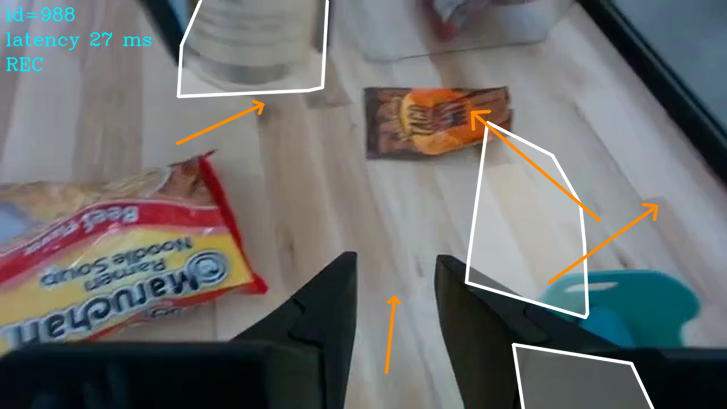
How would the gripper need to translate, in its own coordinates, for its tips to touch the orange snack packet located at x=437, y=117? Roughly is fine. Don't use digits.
Five centimetres to the right, one centimetre up, twenty-three centimetres forward.

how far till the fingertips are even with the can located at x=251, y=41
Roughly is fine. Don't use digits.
Six centimetres.

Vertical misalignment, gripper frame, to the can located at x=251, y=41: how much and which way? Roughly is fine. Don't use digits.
Seven centimetres up.

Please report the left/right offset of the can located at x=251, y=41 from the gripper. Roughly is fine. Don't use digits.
Five centimetres to the left.

